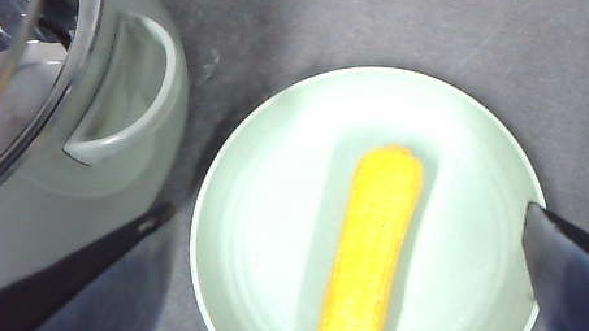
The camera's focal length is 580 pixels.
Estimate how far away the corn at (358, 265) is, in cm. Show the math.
True size ≈ 3.1 cm
Opposite edges: (336, 260), (393, 274)
Size in the image = sqrt((393 - 336)^2 + (274 - 260)^2) = 59 px
Distance = focal length * true size / size in the image = 580 * 3.1 / 59 = 30.5 cm
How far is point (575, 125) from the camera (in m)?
0.370
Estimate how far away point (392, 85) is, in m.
0.369
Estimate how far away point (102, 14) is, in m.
0.268
